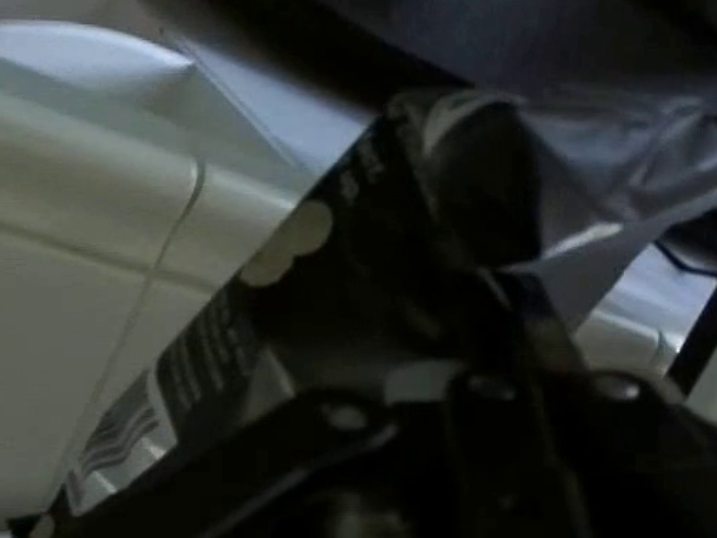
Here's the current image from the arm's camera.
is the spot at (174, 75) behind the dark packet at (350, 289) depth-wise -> Yes
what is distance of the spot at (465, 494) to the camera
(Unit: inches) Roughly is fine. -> Approx. 4 inches
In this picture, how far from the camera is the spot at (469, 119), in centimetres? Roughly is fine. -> Approx. 16 centimetres
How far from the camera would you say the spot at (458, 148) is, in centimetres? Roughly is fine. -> Approx. 16 centimetres
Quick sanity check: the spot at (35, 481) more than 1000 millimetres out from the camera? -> No
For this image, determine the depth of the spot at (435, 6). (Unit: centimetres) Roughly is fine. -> Approx. 82 centimetres
